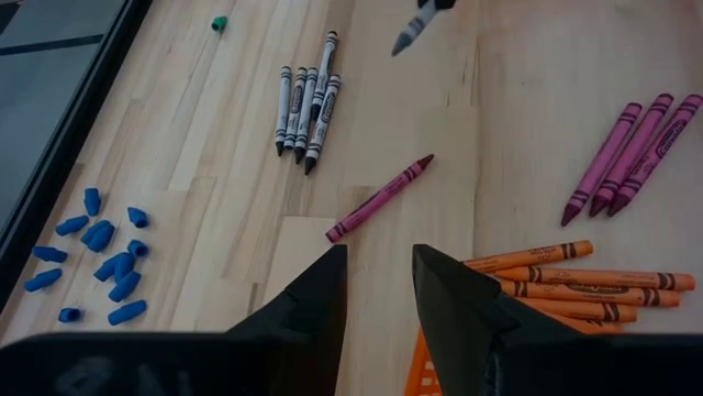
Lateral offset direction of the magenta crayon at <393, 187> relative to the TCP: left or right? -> Right.
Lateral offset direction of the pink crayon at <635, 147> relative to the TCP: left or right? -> Right.
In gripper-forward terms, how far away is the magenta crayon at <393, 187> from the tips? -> 13.4 cm.
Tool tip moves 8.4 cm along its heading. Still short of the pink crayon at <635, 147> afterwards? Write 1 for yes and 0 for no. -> 1
